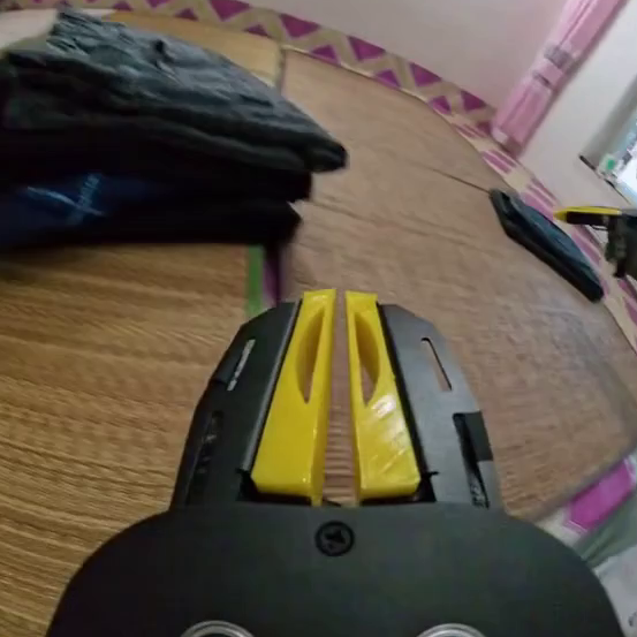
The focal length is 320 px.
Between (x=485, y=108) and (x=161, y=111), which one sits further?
(x=485, y=108)

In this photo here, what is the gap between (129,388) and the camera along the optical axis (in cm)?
24.5

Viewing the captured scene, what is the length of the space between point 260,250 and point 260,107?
0.184 m

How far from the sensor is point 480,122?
6.528ft

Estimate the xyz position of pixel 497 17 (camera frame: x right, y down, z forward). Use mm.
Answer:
(1116, -1921, 1311)

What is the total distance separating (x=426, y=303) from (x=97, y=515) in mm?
455

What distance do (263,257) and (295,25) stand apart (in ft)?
6.348

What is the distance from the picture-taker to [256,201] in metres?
0.381

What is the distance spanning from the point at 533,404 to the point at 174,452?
0.466 m

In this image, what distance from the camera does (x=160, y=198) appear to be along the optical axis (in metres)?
0.322

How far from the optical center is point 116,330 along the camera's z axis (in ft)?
0.886

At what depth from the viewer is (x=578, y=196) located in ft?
4.751

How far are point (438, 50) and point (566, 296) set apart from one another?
1908 millimetres

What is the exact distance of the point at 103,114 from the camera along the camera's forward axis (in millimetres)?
239

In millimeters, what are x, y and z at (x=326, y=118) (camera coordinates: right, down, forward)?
(14, -576, 831)

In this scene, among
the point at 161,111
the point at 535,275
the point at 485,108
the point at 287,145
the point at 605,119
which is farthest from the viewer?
the point at 485,108

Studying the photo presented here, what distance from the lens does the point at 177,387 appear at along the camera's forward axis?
263 mm

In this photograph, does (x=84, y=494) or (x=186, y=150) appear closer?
(x=84, y=494)

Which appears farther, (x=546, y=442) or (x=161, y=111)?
(x=546, y=442)

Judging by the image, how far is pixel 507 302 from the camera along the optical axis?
554 mm

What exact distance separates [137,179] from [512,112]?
2.385 metres

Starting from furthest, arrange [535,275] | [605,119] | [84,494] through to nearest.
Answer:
[605,119] > [535,275] > [84,494]

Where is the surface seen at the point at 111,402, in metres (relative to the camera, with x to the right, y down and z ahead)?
(-0.168, 0.070, 0.233)
